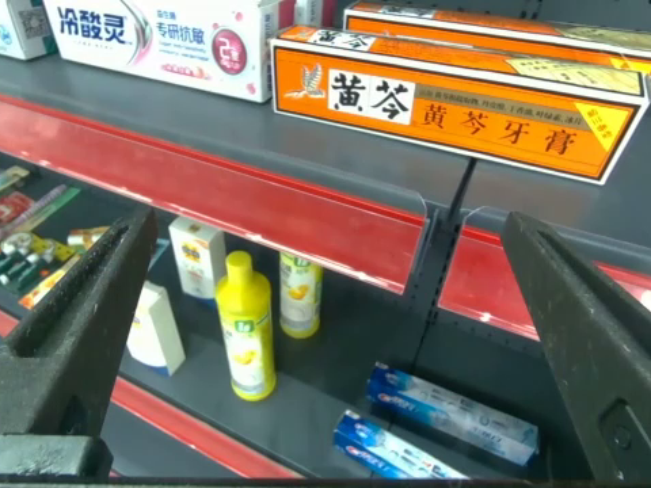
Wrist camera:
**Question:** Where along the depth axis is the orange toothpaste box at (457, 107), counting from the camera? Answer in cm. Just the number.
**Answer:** 24.2

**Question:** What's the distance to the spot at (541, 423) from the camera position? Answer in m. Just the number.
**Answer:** 0.581

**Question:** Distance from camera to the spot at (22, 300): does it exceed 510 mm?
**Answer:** yes

